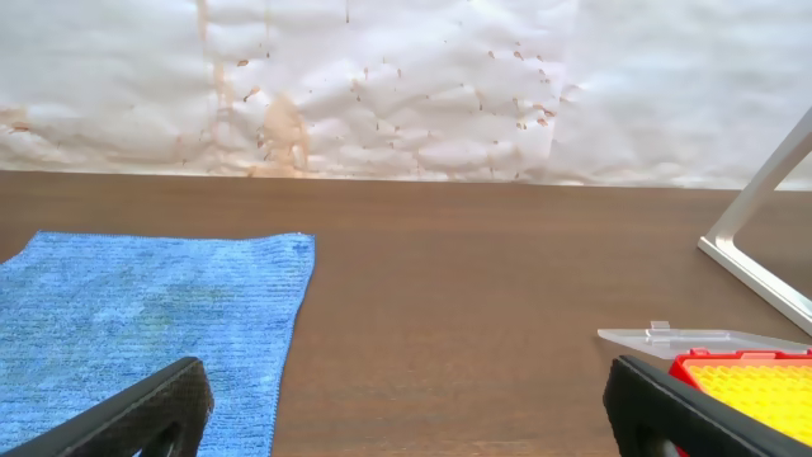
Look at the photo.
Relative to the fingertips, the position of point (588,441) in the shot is lower.
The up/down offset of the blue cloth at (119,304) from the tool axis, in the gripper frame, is 0.141m down.
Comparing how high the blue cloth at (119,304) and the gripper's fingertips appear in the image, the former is higher.
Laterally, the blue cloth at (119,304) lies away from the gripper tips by 0.255m to the left.
